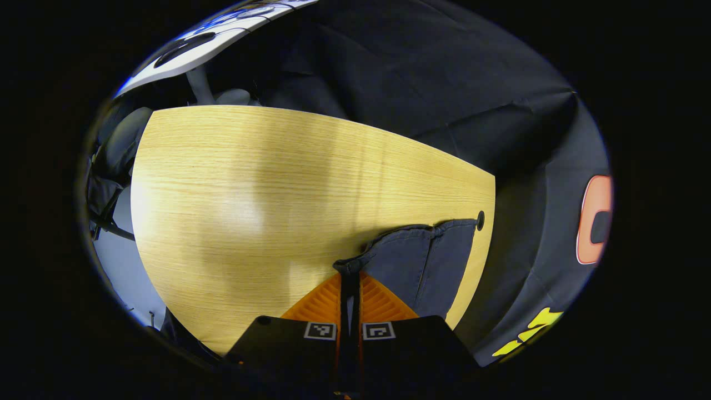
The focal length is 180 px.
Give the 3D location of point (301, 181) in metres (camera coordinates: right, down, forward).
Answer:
(-0.052, -0.023, 0.171)

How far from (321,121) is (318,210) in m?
0.112

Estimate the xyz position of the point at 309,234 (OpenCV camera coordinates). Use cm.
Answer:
(-4.6, 3.8, 17.7)

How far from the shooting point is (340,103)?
69.7 centimetres

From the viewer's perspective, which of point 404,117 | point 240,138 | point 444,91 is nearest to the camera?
point 240,138

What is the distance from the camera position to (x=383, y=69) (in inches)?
16.37

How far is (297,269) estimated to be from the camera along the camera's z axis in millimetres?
171

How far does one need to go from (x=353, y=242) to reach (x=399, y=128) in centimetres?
59.7

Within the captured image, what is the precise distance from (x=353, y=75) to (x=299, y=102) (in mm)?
336

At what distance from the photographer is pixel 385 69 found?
412 mm

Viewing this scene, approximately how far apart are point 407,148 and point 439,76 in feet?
1.180

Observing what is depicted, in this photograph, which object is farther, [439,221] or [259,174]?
[439,221]

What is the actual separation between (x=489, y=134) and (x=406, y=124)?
1.025 ft

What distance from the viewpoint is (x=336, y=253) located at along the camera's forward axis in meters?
0.193

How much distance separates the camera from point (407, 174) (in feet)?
0.786

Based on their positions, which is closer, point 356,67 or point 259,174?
point 259,174

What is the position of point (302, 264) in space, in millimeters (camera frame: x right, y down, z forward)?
(-55, 76, 174)

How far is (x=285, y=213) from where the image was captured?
16.5 cm

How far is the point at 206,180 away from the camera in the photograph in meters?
0.123

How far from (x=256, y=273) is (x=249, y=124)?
17.1cm

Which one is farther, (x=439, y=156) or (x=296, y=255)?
(x=439, y=156)

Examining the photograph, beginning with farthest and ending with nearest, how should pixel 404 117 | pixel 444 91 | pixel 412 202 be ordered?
1. pixel 404 117
2. pixel 444 91
3. pixel 412 202

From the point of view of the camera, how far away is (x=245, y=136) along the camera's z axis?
13.9 cm
